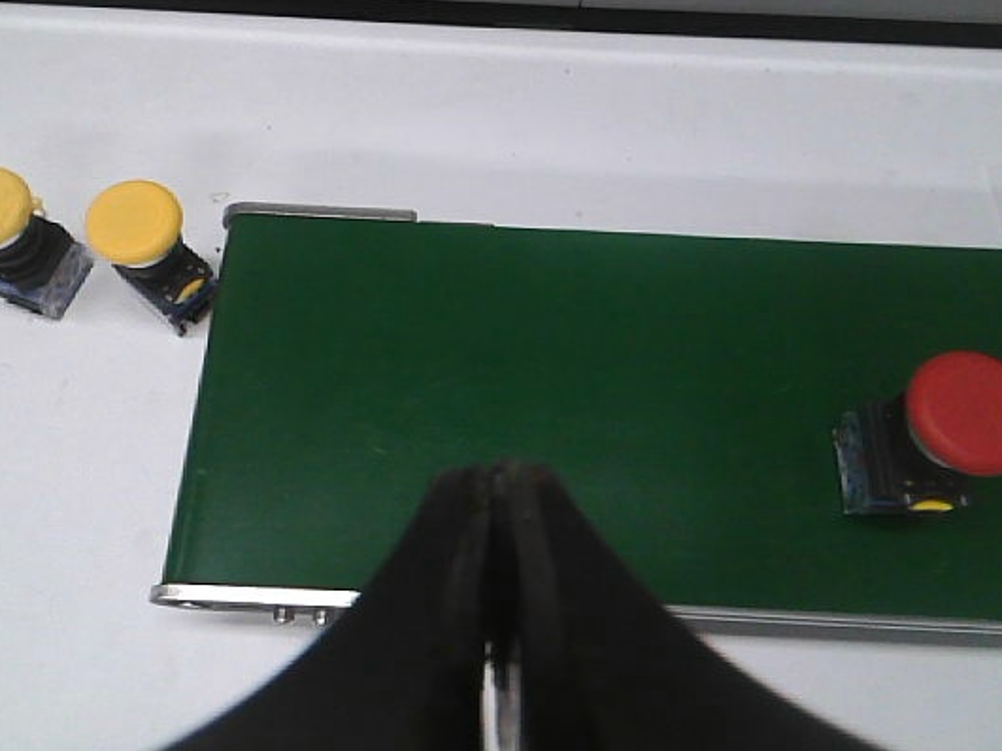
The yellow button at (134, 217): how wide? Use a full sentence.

The span of the yellow button at (134, 217) from edge to edge is 3.6 centimeters.

